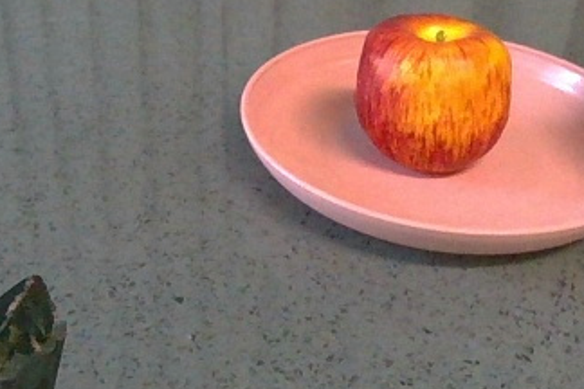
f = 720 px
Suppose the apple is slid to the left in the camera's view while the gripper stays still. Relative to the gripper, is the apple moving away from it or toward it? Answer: toward it
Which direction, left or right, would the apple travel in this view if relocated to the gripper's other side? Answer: left
